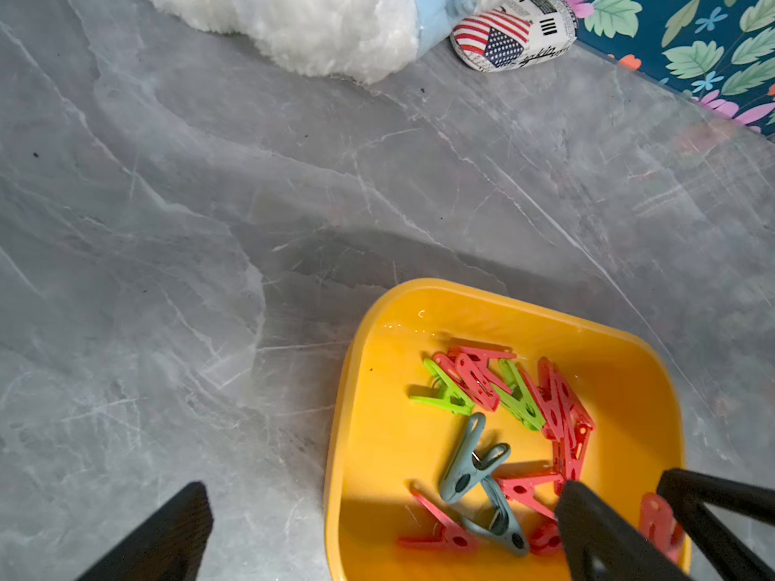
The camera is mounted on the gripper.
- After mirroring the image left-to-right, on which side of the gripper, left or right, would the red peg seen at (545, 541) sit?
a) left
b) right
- a
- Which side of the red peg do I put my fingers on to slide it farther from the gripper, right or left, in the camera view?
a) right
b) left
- b
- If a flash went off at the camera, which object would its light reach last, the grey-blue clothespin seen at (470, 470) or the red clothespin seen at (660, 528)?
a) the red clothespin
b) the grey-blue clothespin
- b
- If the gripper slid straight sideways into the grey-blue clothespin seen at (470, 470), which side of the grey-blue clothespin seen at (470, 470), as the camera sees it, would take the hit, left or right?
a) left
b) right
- a
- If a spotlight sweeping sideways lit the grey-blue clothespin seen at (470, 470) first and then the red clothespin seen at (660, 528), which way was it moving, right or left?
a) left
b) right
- b
